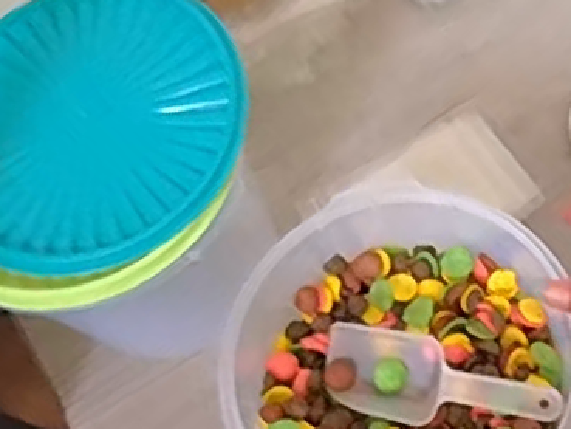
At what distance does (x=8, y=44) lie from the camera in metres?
0.652

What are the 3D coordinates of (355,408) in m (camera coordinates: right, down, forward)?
(0.045, 0.122, 0.551)

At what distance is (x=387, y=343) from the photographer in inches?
22.11

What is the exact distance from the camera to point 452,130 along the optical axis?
0.756 meters

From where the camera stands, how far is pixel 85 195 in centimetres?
59.3

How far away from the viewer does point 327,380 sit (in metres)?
0.566

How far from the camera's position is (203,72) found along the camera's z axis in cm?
59.8

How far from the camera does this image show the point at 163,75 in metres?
0.608

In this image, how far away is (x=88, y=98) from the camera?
24.45 inches

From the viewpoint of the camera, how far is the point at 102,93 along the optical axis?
61.8 centimetres

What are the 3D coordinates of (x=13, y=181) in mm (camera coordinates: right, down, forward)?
(-167, -20, 609)

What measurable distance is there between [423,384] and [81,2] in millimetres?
351

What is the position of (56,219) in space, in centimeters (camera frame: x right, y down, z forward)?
(-13.7, 0.4, 59.0)

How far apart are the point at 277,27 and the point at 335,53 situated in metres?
0.058
